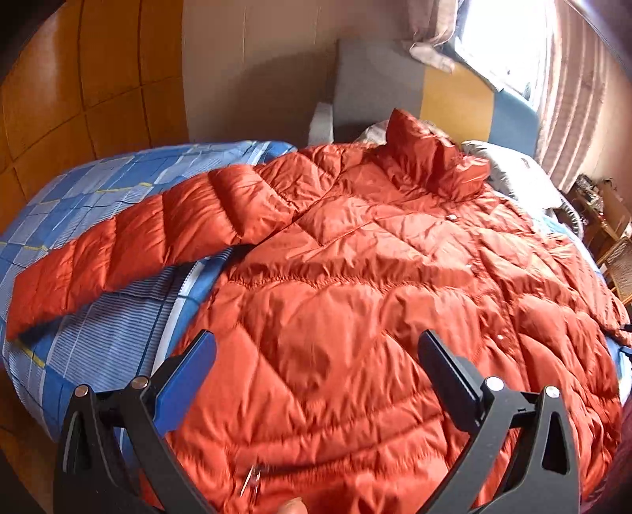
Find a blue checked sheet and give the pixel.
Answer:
(102, 340)

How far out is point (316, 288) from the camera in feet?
0.590

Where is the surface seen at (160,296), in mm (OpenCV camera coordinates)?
(-140, 28, 186)

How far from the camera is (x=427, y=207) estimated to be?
0.308m

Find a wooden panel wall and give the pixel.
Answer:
(79,87)

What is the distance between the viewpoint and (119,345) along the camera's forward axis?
148mm

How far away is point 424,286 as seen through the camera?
0.623ft

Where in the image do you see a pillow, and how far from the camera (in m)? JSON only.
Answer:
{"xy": [513, 174], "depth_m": 0.603}

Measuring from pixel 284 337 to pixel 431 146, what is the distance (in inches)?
13.48

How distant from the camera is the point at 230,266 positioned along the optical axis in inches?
8.26

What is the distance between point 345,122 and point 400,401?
40.58 inches

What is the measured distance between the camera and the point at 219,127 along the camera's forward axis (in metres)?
1.264

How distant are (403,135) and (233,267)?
0.306m

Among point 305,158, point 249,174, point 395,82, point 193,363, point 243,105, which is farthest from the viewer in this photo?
point 243,105

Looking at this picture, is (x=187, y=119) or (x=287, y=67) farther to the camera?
(x=187, y=119)

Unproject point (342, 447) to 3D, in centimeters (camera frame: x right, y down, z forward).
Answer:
(1.5, 10.4, 11.0)

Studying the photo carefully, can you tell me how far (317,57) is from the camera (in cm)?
95.1

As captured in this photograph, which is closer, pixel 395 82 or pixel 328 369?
pixel 328 369

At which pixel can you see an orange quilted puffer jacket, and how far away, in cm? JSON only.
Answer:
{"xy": [375, 300], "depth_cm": 17.6}

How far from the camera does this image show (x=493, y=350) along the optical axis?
0.152 metres

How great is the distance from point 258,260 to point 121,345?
14.6 centimetres
